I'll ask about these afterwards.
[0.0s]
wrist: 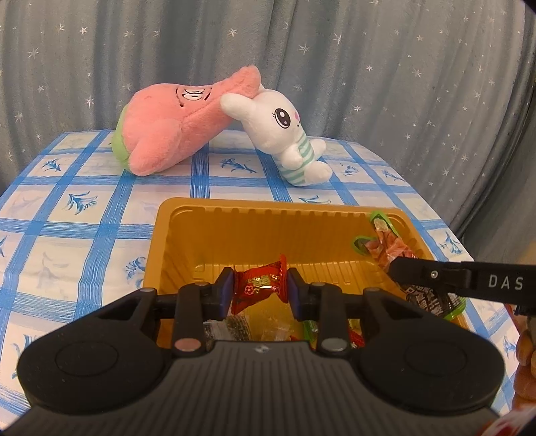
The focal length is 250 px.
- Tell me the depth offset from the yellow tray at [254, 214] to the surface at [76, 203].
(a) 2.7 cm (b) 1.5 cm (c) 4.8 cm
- c
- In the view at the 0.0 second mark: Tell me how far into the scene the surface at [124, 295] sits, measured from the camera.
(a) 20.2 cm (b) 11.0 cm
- a
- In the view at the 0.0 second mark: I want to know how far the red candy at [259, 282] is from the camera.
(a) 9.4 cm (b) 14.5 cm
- b
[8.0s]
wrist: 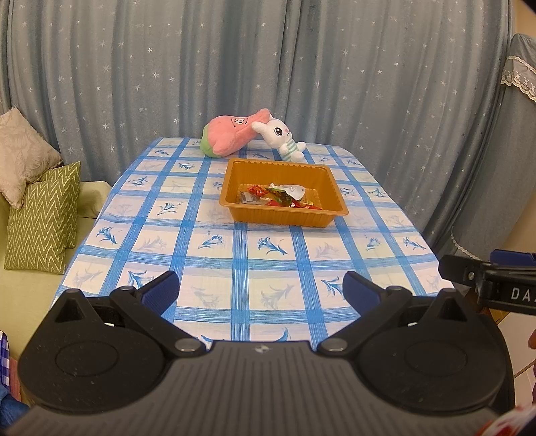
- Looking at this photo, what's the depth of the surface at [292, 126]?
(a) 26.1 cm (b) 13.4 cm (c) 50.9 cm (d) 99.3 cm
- d
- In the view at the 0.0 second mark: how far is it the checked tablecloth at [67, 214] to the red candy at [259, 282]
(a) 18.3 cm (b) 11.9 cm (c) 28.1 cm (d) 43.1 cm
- c
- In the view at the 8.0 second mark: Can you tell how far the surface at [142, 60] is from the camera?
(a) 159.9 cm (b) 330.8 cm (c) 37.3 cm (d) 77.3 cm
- d
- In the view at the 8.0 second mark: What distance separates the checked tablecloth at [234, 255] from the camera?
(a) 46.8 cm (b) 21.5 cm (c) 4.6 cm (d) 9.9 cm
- a
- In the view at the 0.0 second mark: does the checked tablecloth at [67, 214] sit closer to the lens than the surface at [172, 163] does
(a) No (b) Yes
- b
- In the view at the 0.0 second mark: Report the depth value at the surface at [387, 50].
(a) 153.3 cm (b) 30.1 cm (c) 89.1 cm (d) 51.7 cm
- d
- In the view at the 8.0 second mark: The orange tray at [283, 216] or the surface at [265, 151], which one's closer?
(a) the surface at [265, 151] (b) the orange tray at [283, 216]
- b
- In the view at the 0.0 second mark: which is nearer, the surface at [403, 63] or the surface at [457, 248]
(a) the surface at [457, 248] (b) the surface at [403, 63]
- a
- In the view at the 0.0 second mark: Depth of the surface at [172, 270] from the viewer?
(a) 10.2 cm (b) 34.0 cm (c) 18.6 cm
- c
